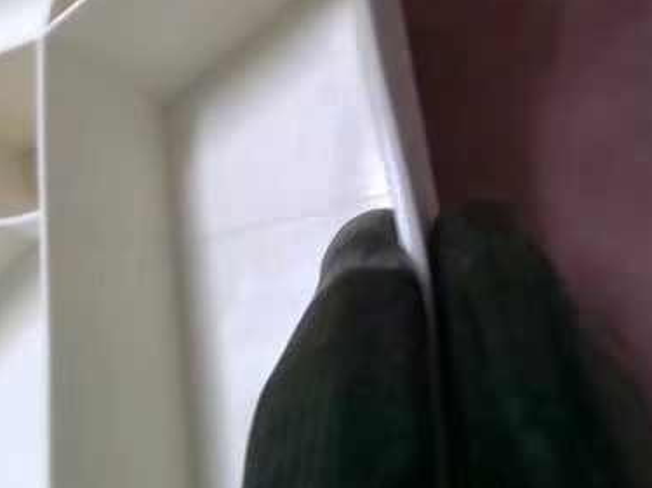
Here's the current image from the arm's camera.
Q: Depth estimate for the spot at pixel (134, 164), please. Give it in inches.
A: 6.3 in
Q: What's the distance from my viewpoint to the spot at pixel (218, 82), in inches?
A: 6.4 in
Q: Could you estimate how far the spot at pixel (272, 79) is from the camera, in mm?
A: 156 mm
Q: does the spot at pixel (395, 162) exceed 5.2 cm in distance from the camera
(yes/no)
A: yes
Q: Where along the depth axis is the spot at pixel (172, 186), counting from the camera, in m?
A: 0.164 m
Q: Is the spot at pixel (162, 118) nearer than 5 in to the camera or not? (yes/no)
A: no
